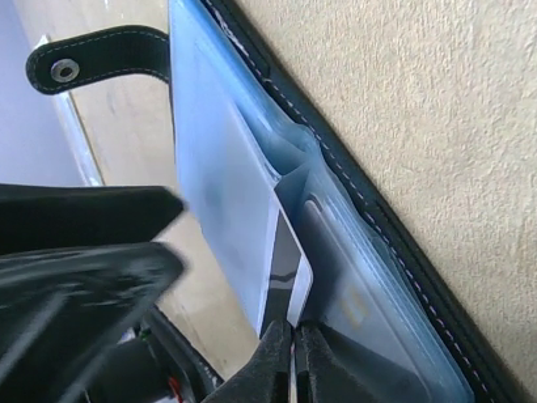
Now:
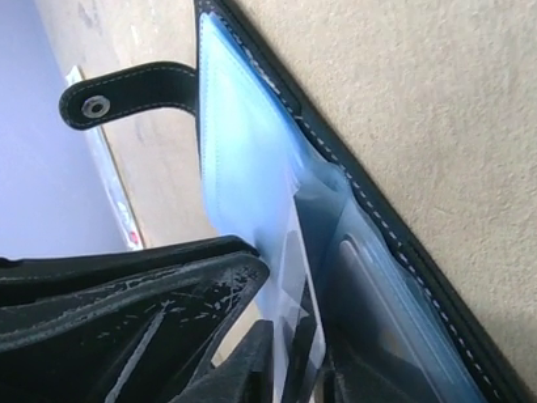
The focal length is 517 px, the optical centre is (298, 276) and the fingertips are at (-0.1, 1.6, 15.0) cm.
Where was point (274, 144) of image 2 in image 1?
[242, 108]
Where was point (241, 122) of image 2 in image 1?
[211, 86]
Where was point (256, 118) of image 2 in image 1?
[225, 82]
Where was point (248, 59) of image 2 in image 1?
[217, 21]
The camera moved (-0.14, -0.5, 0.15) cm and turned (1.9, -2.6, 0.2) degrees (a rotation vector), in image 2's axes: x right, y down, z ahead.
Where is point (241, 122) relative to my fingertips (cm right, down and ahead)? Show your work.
In image 1: (211, 86)
Lens distortion: small
Corrected for the turn = (211, 86) rotated by (-1.9, 2.6, -0.2) degrees = (235, 107)
Shift in y = 107 - 122 = -15 px
Pixels from centre = 107 - 276 = -169 px
Depth = (focal length × move down - pixels from centre × move ahead) / shift = (517 × (-0.5) - (-169) × 0.15) / (-15) = (-258.5 - (-25.35)) / (-15) = -233.15 / (-15) = 15.5 cm
Right of the camera = (x - centre x) × depth / focal length = (241 - 298) × 15.5 / 517 = -1.7 cm
Down from the camera = (y - centre y) × depth / focal length = (122 - 276) × 15.5 / 517 = -4.6 cm
Offset = (right, down, depth) - fingertips = (-1.7, -4.6, 15.5) - (-0.1, 1.6, 15.0) = (-1.6, -6.2, 0.5) cm
Would the fingertips close on that exact spot? no
